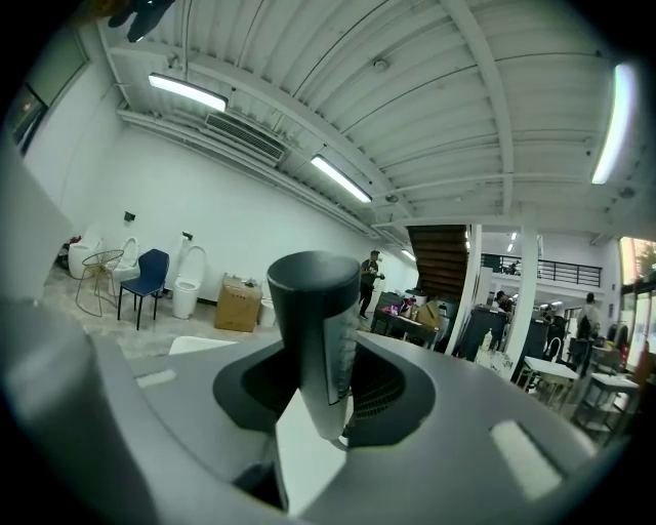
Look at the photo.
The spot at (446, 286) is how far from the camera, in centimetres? The spot at (446, 286) sits about 360.0 centimetres away.
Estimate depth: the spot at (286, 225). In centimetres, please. I'd say 316.0 centimetres.
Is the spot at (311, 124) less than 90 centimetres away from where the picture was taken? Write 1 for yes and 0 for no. 0
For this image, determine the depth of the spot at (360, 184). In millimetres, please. Close to 2664 millimetres.
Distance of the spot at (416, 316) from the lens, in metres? About 2.335 metres from the camera.
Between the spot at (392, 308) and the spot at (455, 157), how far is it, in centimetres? I'd say 246.2 centimetres.
